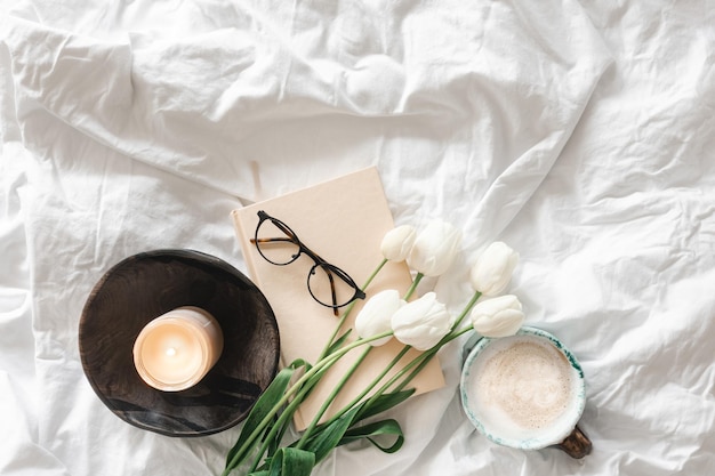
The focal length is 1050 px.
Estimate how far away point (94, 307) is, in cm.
95.6
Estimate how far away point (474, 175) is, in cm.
106.0
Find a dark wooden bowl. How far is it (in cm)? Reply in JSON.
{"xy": [157, 298], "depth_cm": 97.7}
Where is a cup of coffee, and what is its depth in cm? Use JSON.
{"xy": [525, 392], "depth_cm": 103.2}
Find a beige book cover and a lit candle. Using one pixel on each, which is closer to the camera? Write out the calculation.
Beige book cover: at (346, 248), depth ≈ 105.8 cm
Lit candle: at (178, 348), depth ≈ 93.0 cm
Compare the depths: 93.0 < 105.8
Closer: lit candle
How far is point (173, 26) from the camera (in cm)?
107.1
